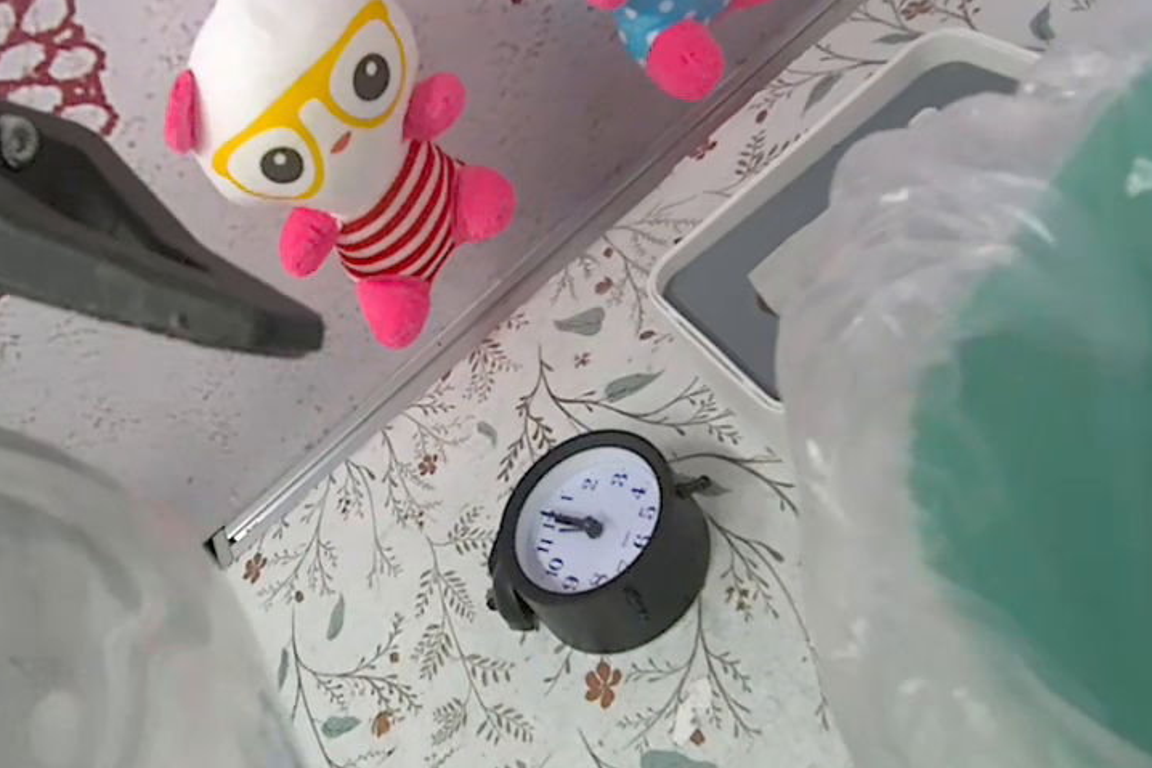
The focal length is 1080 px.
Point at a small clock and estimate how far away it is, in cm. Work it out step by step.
Position in the image: (600, 552)
Opposite edges: (570, 645), (641, 438)
Size in the image = √((641 − 570)² + (645 − 438)²) = 219 px
Real size ≈ 9.1 cm
Depth = focal length × real size ÷ size in the image = 1080 × 9.1 ÷ 219 = 44.9 cm
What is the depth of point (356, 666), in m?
0.556
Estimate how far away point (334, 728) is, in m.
0.540
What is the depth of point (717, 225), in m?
0.506
